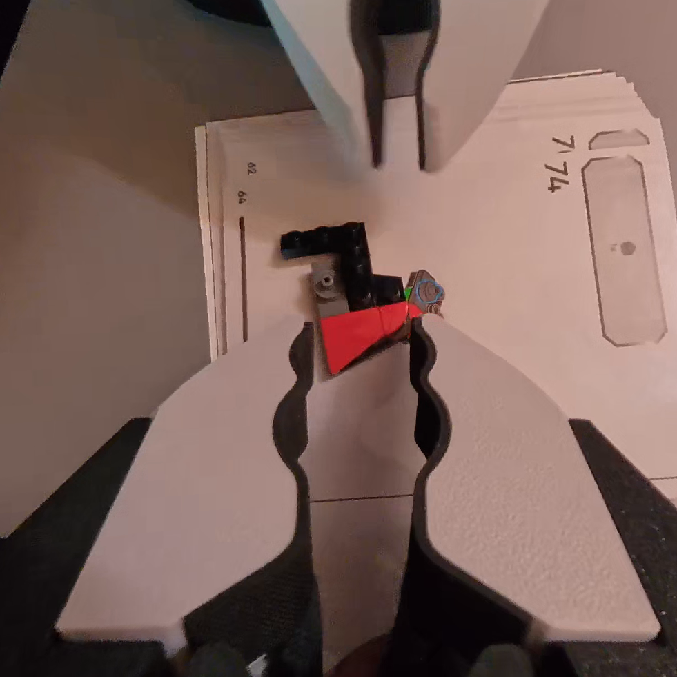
Depth to the point at (626,81), please.
1: 166 mm 2: 86 mm
1: 166 mm
Check if the point at (497,227) is closer to camera than the point at (183,537).
1: No 2: Yes
1: No
Tell me how far into the scene the point at (27,441) sits, measured from the camera.
1: 162 mm 2: 64 mm 3: 102 mm
1: 162 mm
Is it the point at (561,461) or the point at (164,94) that's farther from the camera?
1: the point at (561,461) 2: the point at (164,94)
2: the point at (164,94)
In the actual world, the point at (161,327) is how far from the point at (183,537)?
1: 61 mm 2: 101 mm
2: 101 mm
Q: distance between the point at (497,227) and the point at (27,441)?
1: 53 mm 2: 88 mm 3: 147 mm
3: 147 mm
